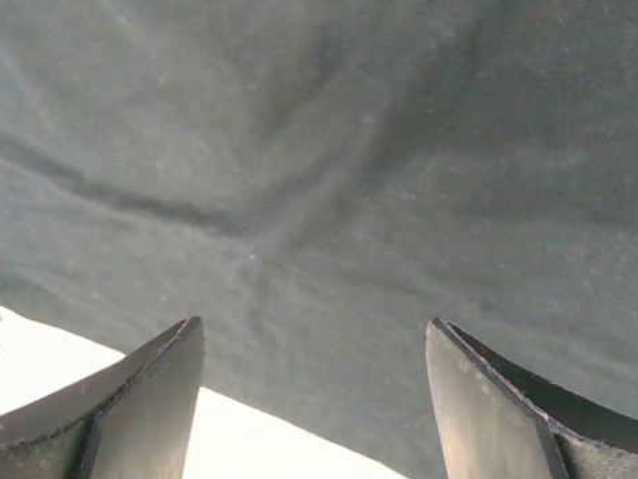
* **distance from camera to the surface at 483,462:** 96 millimetres.
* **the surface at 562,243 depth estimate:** 172 millimetres.
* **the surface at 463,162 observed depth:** 169 millimetres.
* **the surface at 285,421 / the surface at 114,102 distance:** 192 millimetres.
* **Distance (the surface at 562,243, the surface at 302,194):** 92 millimetres.
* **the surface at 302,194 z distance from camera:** 202 millimetres.
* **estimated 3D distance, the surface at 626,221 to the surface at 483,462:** 100 millimetres.
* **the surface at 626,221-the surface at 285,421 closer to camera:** The surface at 626,221.
